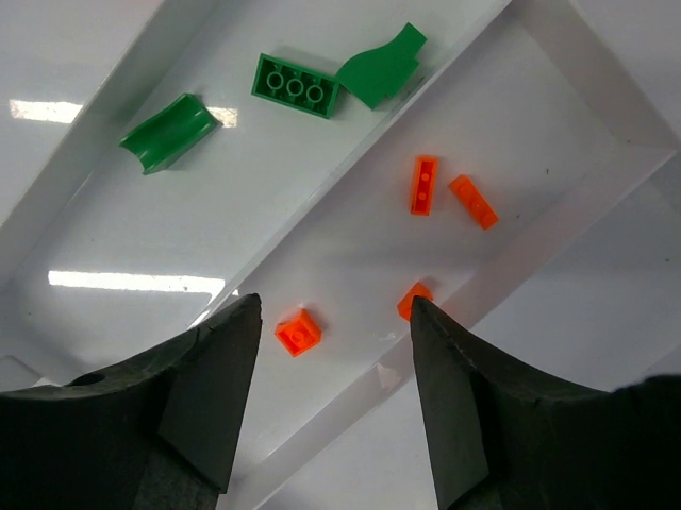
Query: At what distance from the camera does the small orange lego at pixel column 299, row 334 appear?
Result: approximately 19.8 centimetres
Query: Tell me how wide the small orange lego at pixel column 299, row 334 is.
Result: approximately 1.9 centimetres
